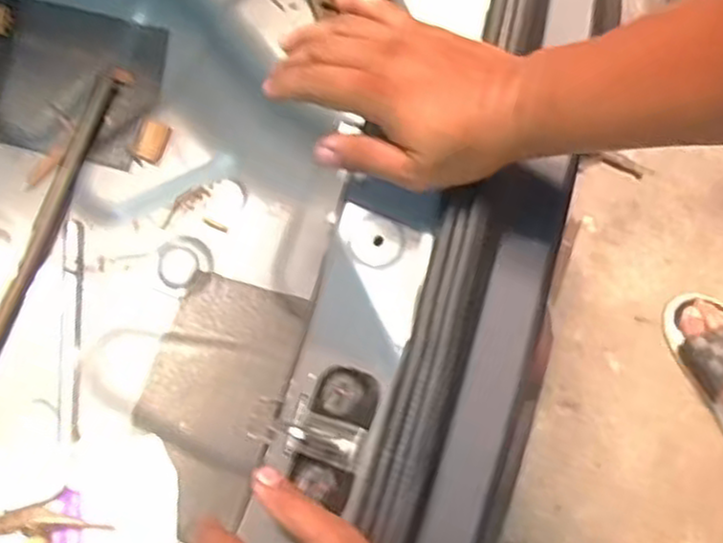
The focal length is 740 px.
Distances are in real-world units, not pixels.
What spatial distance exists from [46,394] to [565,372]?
28.96 inches

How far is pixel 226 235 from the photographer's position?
0.708 m

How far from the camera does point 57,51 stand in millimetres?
721

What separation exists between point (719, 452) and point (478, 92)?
86.6 centimetres

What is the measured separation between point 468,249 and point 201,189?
32.8 cm

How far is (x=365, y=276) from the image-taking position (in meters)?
0.493

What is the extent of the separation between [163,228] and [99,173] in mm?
79

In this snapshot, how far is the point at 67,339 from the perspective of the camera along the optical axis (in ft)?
2.249

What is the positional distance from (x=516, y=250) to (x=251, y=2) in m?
0.344

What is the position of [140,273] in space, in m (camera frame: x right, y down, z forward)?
(-0.209, 0.002, 0.700)

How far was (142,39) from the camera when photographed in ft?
2.345

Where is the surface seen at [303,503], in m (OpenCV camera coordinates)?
(-0.033, 0.133, 0.426)

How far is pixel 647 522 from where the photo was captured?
3.507ft

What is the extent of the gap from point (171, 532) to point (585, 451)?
0.667 m

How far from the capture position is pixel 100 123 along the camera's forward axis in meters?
0.721

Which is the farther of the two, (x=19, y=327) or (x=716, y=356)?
(x=716, y=356)

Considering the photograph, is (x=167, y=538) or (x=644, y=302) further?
(x=644, y=302)

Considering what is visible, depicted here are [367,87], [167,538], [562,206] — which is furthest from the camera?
[167,538]

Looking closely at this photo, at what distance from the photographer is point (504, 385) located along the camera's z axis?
513 millimetres

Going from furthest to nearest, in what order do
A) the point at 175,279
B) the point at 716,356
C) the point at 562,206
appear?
the point at 716,356 > the point at 175,279 > the point at 562,206

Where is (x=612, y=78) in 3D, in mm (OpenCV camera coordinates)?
(134, -103, 395)

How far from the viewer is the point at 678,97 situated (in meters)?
0.375

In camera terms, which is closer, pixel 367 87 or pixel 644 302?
pixel 367 87
